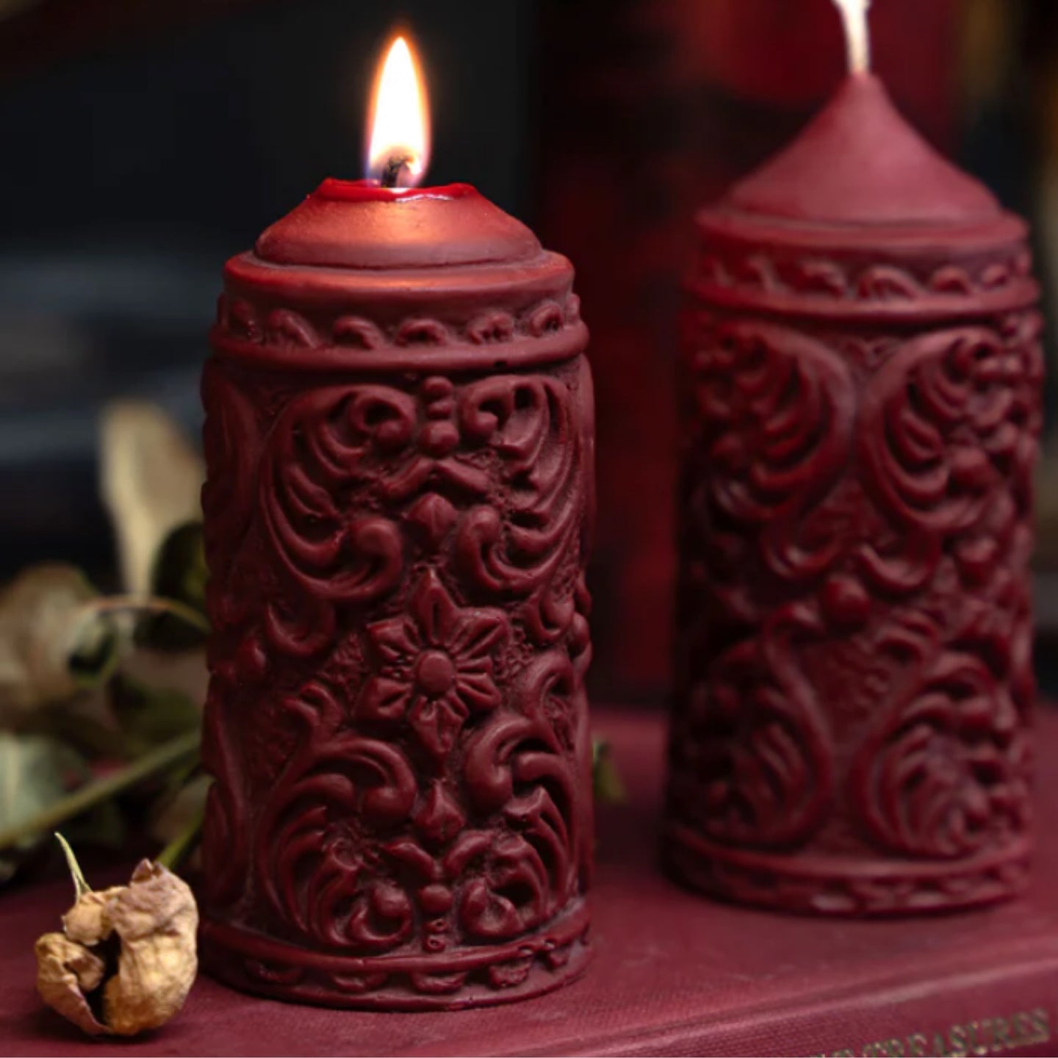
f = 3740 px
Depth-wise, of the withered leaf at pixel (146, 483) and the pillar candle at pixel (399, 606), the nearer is the pillar candle.
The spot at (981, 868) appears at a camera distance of 0.578 m.
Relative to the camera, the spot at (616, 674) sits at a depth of 0.745 m.
